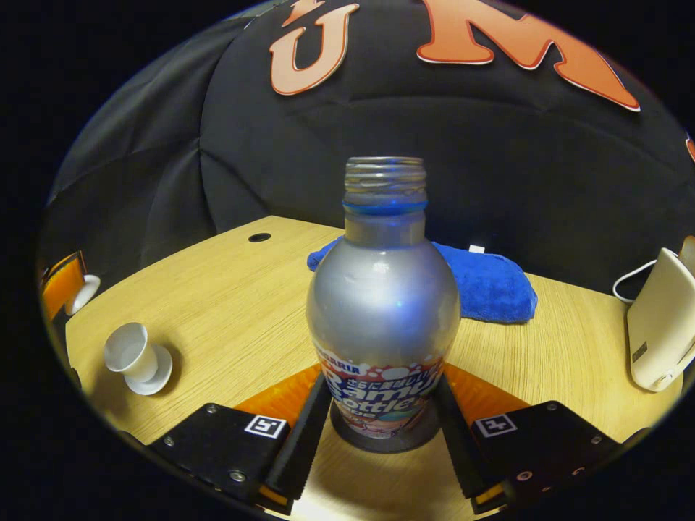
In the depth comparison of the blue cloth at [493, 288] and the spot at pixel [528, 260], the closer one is the blue cloth at [493, 288].
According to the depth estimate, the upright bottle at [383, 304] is 6.8 cm from the camera.
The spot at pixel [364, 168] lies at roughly 6.6 cm from the camera.
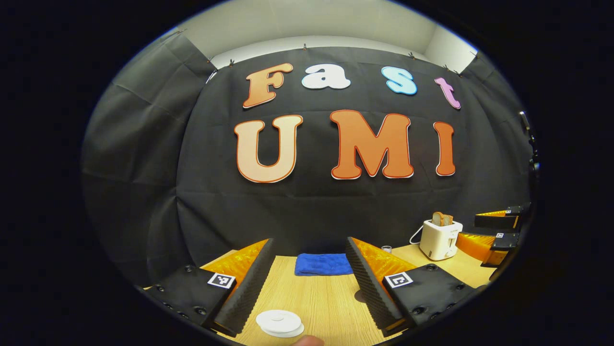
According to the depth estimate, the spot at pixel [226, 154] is 65.2 cm from the camera.
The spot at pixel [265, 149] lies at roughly 64.5 cm from the camera.
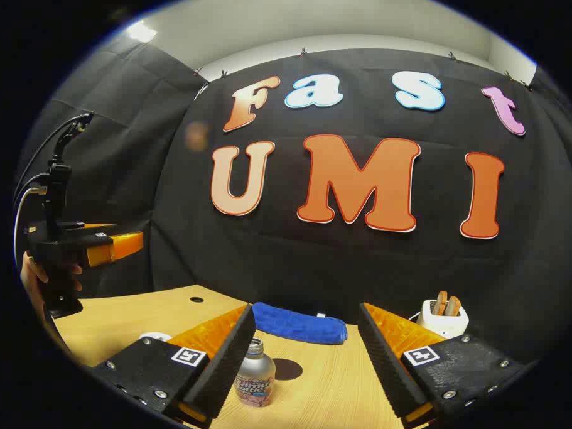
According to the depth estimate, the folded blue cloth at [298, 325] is 44.0 cm from the camera.
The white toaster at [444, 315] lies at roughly 26.0 cm from the camera.
